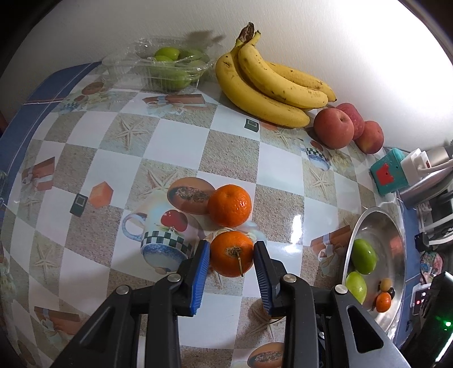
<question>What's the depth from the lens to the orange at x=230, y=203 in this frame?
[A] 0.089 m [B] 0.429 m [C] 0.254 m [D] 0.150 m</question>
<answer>D</answer>
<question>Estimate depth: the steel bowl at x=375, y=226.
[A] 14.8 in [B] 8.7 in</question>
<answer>B</answer>
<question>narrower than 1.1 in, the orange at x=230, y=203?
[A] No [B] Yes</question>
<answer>A</answer>
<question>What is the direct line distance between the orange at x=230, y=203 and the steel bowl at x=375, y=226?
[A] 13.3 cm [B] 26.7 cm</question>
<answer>B</answer>
